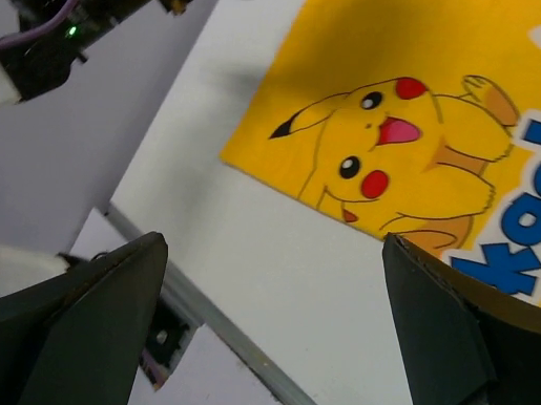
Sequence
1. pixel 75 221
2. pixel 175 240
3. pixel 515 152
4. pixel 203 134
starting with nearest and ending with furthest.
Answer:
pixel 515 152 < pixel 175 240 < pixel 203 134 < pixel 75 221

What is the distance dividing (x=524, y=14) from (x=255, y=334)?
467 mm

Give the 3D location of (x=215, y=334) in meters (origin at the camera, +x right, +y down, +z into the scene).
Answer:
(-0.071, 0.173, 0.544)

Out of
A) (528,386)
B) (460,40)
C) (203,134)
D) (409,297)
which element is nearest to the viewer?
(528,386)

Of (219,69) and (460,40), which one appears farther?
(219,69)

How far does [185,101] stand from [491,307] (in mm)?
761

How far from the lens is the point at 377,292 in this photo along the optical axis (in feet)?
1.386

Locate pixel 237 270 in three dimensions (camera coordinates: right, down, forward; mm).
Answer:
(-43, 91, 558)

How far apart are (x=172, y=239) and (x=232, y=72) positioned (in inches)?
11.86

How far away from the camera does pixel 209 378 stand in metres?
0.526

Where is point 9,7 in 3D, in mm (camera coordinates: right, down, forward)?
(-415, -311, 668)

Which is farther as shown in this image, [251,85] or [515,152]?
[251,85]

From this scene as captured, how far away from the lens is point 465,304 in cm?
8.2

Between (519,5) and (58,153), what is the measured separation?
0.770 m

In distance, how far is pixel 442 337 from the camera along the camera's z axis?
9.2 cm

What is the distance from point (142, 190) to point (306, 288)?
16.71 inches

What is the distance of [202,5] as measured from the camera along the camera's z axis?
33.91 inches

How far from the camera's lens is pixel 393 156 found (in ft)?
1.502

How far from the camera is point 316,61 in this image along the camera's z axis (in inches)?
23.04

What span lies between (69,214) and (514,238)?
792 millimetres

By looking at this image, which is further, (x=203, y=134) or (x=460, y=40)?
(x=203, y=134)

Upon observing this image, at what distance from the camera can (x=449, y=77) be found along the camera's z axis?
0.443 meters

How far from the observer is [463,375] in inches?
3.19
